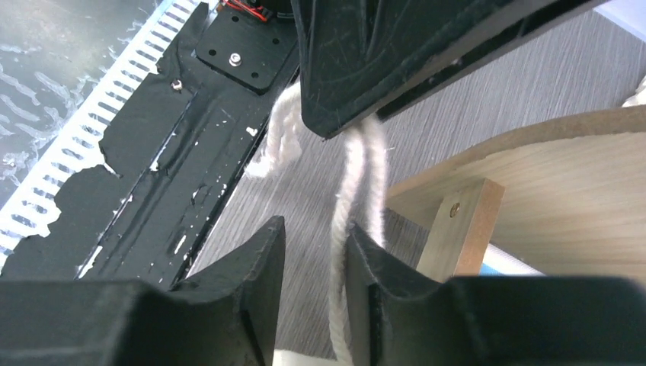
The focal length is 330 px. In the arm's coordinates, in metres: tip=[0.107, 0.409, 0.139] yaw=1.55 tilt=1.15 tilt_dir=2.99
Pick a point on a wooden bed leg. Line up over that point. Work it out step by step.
Wooden bed leg: at (461, 232)
Spot straight below the gripper: (273, 247)
Gap right in the image ≈ 0.084 m
Gap up in the image ≈ 0.001 m
Image right, in the arm's axes = (cos(yaw), sin(yaw)) = (cos(1.55), sin(1.55)) = (0.021, 1.000)
Image up, in the arm's axes = (-sin(yaw), cos(yaw)) = (-1.000, 0.021)
Move = gap right * image right + gap up * image up = 0.084 * (0.021, 1.000) + 0.001 * (-1.000, 0.021) = (0.001, 0.084) m
Goal = tip + move = (0.107, 0.409) + (0.001, 0.084) = (0.108, 0.493) m
Length of the move = sqrt(0.001^2 + 0.084^2) = 0.084 m
Lined up to begin with (within 0.02 m)? 0.084 >= 0.02, so no
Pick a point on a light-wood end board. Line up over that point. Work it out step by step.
Light-wood end board: at (566, 163)
Spot straight below the gripper: (273, 247)
Gap right in the image ≈ 0.102 m
Gap up in the image ≈ 0.024 m
Image right, in the arm's axes = (cos(yaw), sin(yaw)) = (cos(1.55), sin(1.55)) = (0.021, 1.000)
Image up, in the arm's axes = (-sin(yaw), cos(yaw)) = (-1.000, 0.021)
Move = gap right * image right + gap up * image up = 0.102 * (0.021, 1.000) + 0.024 * (-1.000, 0.021) = (-0.022, 0.103) m
Goal = tip + move = (0.107, 0.409) + (-0.022, 0.103) = (0.085, 0.512) m
Length of the move = sqrt((-0.022)^2 + 0.103^2) = 0.105 m
Lined up to begin with (within 0.02 m)? 0.105 >= 0.02, so no
